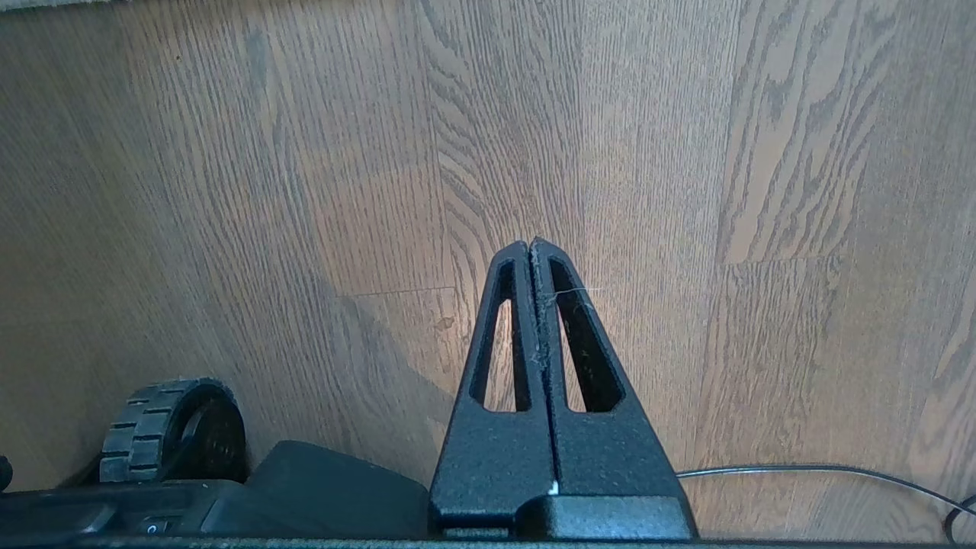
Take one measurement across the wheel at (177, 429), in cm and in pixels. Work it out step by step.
Real span ≈ 12.2 cm
Edge pixels: (108, 431), (243, 429)
Apparent span = √((243 - 108)² + (431 - 429)²) = 135 px
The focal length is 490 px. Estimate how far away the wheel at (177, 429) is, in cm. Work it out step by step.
Distance from the camera = focal length × real span / apparent span = 490 × 12.2 / 135 = 44.3 cm
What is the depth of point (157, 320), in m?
0.495
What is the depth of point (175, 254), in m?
0.466
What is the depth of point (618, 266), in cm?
46.1
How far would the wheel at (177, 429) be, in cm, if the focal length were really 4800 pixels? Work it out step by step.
Distance from the camera = focal length × real span / apparent span = 4800 × 12.2 / 135 = 433.8 cm
